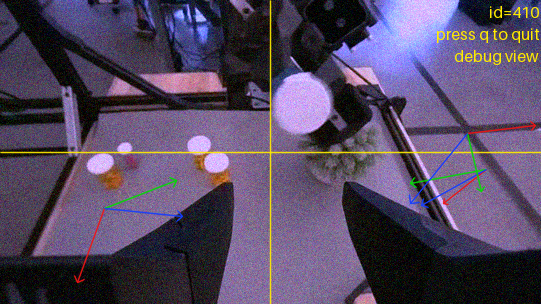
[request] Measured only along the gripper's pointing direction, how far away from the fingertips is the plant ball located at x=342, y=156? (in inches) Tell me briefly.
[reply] 13.7 in.
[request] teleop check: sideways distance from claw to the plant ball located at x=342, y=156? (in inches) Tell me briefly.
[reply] Roughly 4.6 in to the right.
